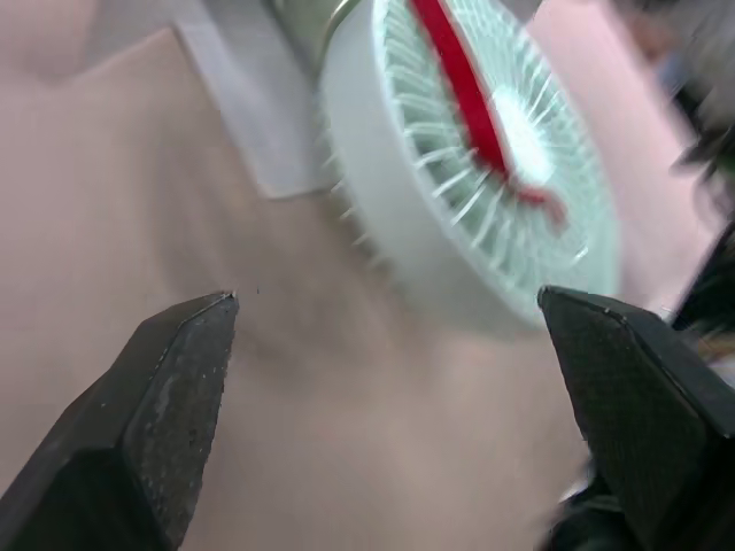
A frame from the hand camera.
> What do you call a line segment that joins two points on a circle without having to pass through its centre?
It is called a chord.
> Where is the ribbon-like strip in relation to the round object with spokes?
On its front face
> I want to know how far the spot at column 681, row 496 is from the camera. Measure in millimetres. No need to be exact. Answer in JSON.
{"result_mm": 60}
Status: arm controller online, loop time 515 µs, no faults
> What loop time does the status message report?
515 µs
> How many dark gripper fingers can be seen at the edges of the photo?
Two
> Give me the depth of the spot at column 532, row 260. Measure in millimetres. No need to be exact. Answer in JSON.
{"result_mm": 150}
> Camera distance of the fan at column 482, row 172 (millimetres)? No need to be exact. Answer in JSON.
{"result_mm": 144}
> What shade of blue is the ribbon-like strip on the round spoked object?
The strip isn't blue; it is red.
